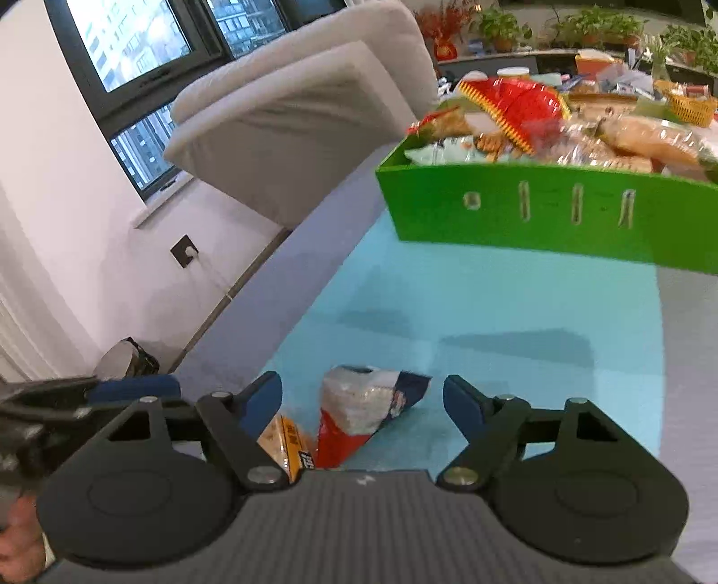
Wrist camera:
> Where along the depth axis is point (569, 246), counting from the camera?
The camera is separated from point (569, 246) by 7.9 inches.
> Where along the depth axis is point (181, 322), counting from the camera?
The camera is separated from point (181, 322) by 40.0 inches.
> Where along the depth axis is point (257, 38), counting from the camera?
The camera is separated from point (257, 38) by 47.8 inches.
